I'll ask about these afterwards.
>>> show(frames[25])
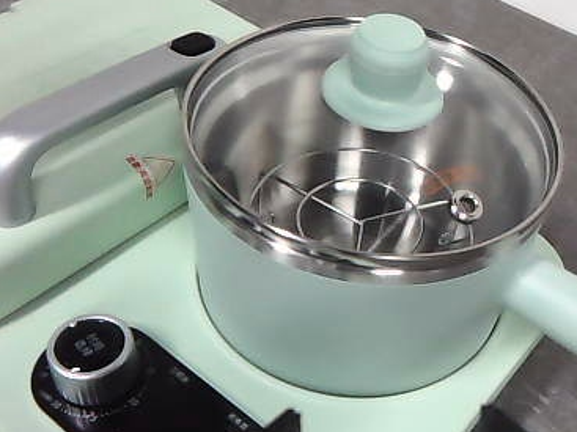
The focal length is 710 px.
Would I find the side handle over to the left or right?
left
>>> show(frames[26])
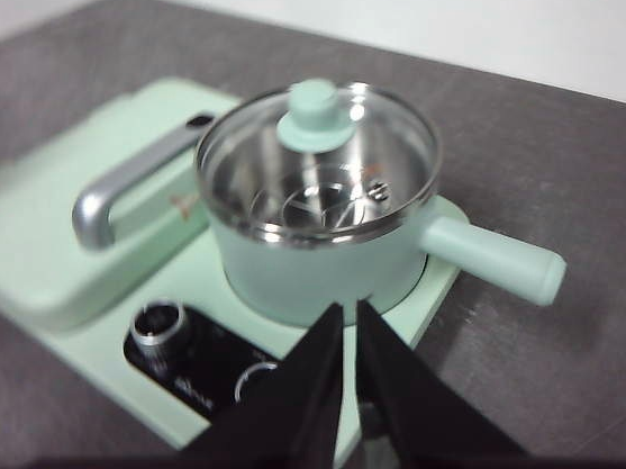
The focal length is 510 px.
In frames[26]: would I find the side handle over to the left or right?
right
